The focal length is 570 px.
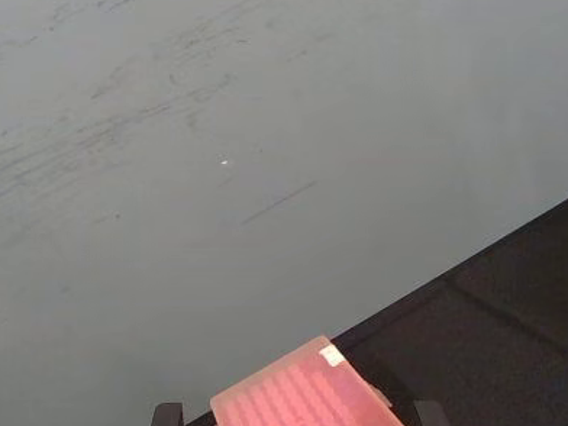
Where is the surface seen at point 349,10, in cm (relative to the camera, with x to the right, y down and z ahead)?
(8.6, -26.6, 74.9)

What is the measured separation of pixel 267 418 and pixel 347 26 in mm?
579

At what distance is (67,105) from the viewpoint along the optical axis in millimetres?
657

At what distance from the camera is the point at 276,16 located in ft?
2.352

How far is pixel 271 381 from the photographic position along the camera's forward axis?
330mm

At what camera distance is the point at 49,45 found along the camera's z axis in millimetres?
635

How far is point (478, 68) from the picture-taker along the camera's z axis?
84.2 centimetres

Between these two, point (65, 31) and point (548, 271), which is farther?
point (65, 31)

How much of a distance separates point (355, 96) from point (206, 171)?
9.05 inches

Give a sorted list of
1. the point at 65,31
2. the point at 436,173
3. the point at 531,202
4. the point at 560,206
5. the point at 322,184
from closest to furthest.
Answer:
the point at 560,206, the point at 65,31, the point at 322,184, the point at 436,173, the point at 531,202

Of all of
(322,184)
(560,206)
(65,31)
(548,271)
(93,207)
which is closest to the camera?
(548,271)

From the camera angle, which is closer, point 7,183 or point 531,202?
point 7,183

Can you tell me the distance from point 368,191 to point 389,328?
0.427m

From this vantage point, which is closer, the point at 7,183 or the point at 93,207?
the point at 7,183

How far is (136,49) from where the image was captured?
0.669 metres

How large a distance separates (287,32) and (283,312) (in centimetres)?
38.9

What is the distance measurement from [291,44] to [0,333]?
51.5 centimetres

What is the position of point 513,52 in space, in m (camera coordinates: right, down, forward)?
(0.342, -0.239, 0.856)

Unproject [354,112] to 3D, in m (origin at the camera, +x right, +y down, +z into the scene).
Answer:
(0.096, -0.139, 0.789)

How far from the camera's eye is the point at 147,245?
2.403 ft

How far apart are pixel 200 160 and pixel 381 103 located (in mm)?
268

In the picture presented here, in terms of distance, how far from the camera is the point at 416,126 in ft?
2.727

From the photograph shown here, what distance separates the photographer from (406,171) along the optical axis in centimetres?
84.5
